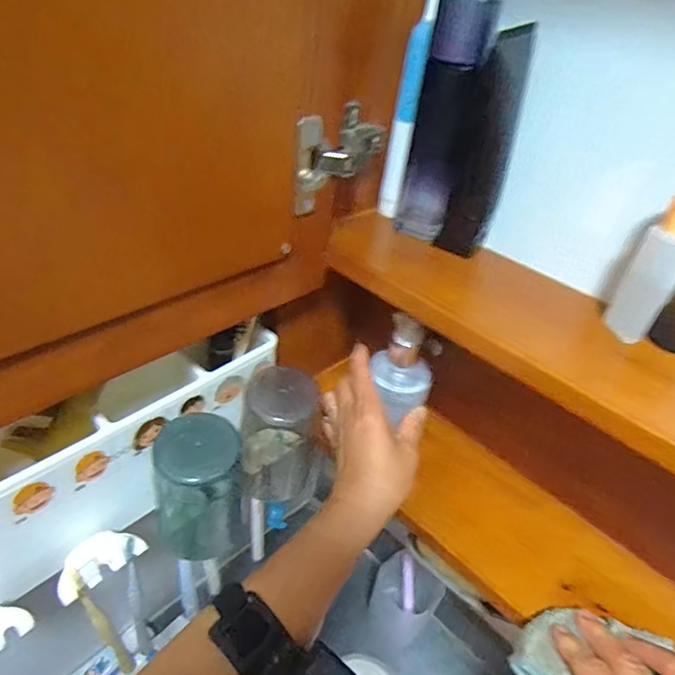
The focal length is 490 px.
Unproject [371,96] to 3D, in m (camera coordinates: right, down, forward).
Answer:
(0.026, -0.185, 0.385)

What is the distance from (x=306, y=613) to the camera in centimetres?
30.8

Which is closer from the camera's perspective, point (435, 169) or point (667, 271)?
point (667, 271)

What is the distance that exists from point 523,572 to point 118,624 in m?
0.32

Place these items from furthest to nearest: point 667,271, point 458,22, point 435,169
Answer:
point 435,169
point 458,22
point 667,271

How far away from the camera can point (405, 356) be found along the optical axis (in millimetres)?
408

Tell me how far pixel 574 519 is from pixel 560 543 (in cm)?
3.0

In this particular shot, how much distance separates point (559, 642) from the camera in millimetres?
317

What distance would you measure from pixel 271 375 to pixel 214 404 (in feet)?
0.17

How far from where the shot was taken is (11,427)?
0.31m

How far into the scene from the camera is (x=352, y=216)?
42.4 centimetres

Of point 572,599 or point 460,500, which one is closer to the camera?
point 572,599

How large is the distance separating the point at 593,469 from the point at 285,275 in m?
0.33

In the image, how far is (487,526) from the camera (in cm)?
40.5

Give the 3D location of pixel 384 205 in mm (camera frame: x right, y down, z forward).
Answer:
(40, -114, 431)

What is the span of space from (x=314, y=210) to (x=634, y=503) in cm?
36.6

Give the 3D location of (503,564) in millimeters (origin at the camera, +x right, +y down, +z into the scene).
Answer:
(129, 177, 382)

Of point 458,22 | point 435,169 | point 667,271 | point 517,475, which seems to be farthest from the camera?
point 517,475

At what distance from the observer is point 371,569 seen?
1.997 ft

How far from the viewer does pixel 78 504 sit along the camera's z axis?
0.33m

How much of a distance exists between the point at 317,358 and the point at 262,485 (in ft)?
0.44

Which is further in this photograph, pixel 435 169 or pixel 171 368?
pixel 171 368

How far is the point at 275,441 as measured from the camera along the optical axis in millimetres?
433
